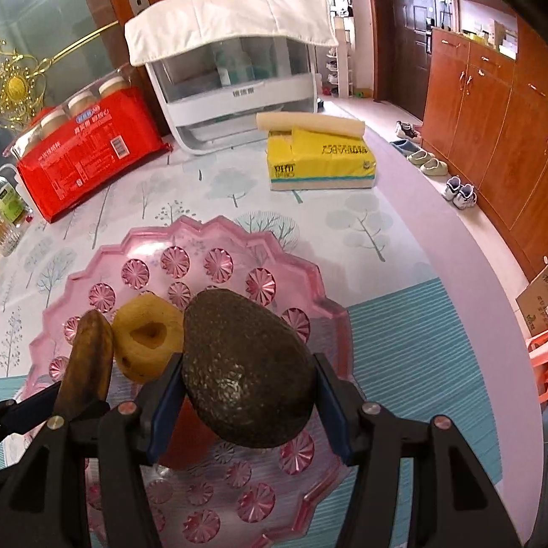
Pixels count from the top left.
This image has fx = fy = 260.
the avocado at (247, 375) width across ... 5.3 cm
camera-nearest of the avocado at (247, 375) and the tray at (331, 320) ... The avocado
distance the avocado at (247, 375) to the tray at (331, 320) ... 8.3 cm
